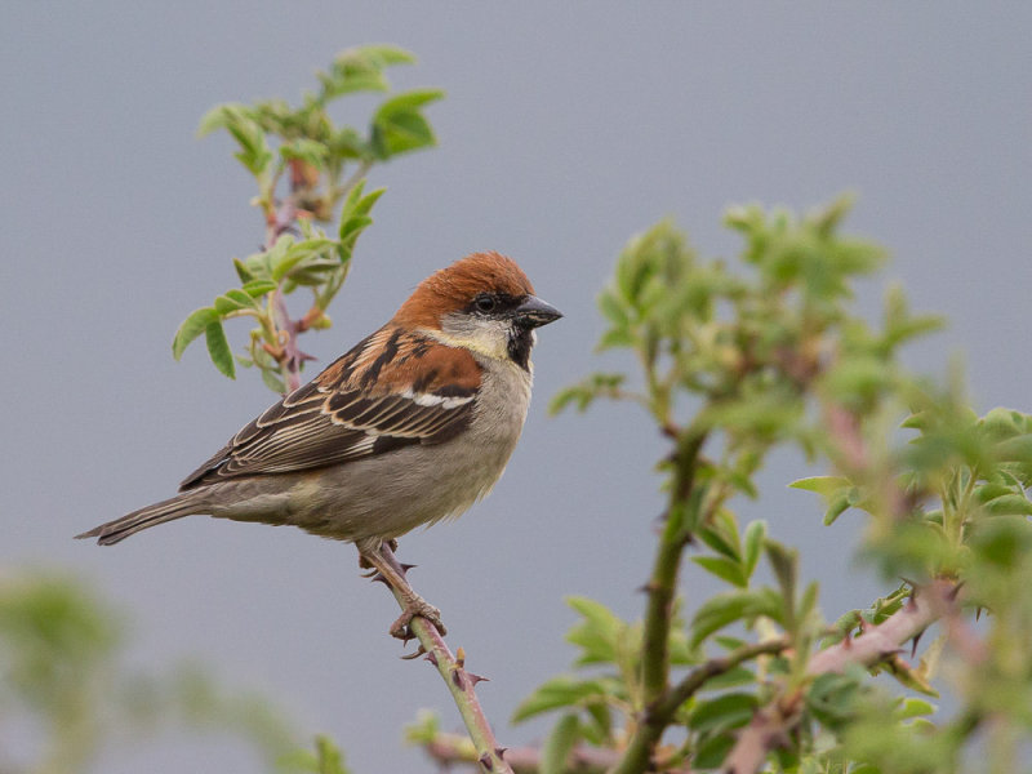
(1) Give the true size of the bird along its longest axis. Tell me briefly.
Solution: The actual length of the bird is close to 126 millimetres.
